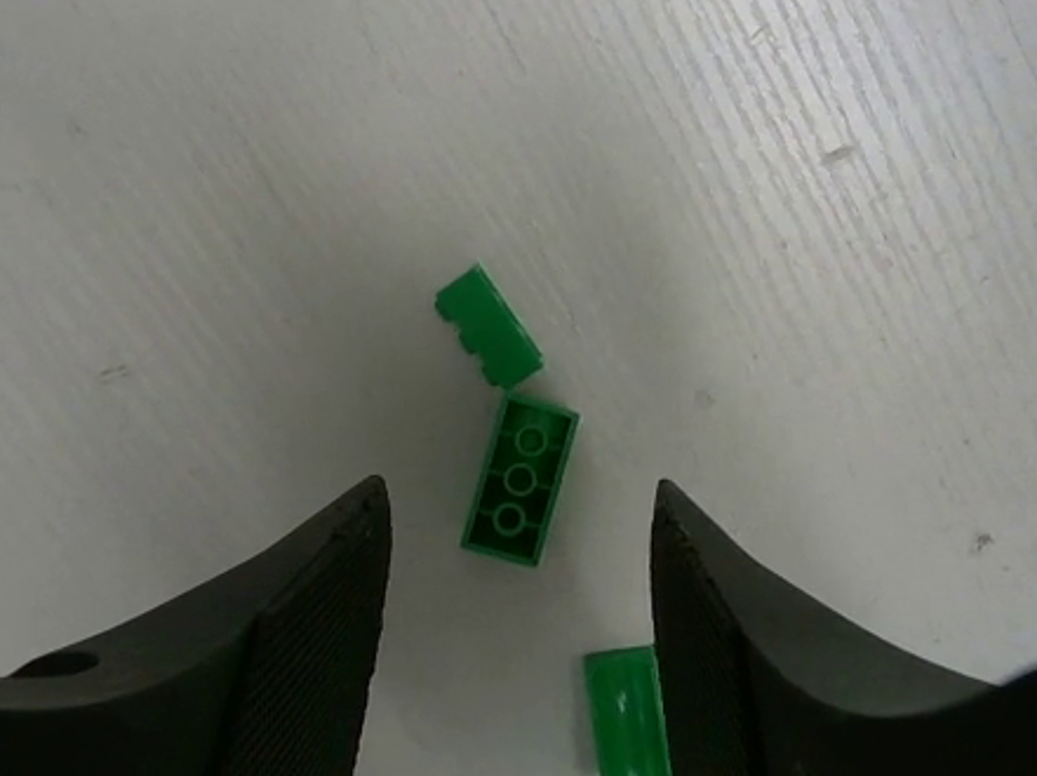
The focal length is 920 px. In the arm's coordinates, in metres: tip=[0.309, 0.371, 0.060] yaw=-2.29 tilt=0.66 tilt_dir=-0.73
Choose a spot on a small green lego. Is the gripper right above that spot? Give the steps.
Small green lego: pixel (520, 469)
Where the gripper would land: (523, 443)
Offset right in the image ≈ 0.000 m
Offset up in the image ≈ -0.006 m
Image right, in the arm's axes = (cos(yaw), sin(yaw)) = (cos(-2.29), sin(-2.29)) = (-0.659, -0.752)
Image up, in the arm's axes = (-sin(yaw), cos(yaw)) = (0.752, -0.659)
Move = offset right * image right + offset up * image up = 0.000 * (-0.659, -0.752) + (-0.006) * (0.752, -0.659) = (-0.005, 0.004) m
New position = tip + move = (0.309, 0.371) + (-0.005, 0.004) = (0.304, 0.375) m
Length of the move = sqrt((-0.005)^2 + 0.004^2) = 0.006 m
Lined up (within 0.02 m)? 0.006 < 0.02, so yes
